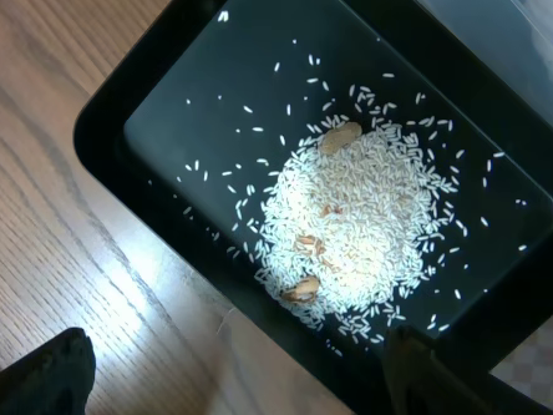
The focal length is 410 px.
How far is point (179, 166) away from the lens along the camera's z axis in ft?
0.858

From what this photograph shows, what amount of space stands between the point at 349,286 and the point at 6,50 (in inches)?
10.91

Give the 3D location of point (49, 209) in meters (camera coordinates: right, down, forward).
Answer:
(-0.158, 0.002, 0.266)

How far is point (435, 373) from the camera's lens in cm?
7.4

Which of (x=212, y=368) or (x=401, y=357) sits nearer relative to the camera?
(x=401, y=357)

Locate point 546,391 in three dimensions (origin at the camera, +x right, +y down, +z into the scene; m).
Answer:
(0.177, 0.122, 0.286)

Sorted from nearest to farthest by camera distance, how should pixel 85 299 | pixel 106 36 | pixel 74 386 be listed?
pixel 74 386, pixel 106 36, pixel 85 299

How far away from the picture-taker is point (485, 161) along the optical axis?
0.870ft

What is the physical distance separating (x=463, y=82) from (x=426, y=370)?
0.682 feet

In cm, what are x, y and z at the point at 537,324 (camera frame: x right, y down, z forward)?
(14.3, 6.4, 23.7)

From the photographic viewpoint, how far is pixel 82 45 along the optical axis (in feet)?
0.830

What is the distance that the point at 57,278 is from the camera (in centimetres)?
27.2

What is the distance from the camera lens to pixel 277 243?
0.267m

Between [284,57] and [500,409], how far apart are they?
9.03 inches

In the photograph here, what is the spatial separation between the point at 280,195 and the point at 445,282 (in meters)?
0.121

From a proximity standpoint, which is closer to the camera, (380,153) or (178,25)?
(178,25)

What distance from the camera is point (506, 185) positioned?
267mm

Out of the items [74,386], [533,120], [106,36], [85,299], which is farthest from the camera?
[85,299]

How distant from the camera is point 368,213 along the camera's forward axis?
26.4 cm

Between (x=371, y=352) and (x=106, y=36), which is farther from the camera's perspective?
(x=371, y=352)

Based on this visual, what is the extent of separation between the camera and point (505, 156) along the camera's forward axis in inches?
10.43

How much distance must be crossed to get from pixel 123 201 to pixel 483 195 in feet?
0.727

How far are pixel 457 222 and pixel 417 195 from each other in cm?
3.2
